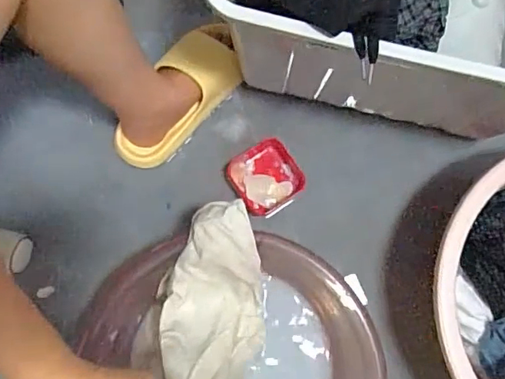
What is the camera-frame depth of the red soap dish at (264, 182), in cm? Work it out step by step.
Opposite edges: (245, 150), (285, 206)
Real size across the line of sight ~ 9.8 cm
Apparent size = sqrt((285 - 245)**2 + (206 - 150)**2) = 69 px
Focal length ~ 510 px
Distance from the camera = focal length * real size / apparent size = 510 * 9.8 / 69 = 72.4 cm
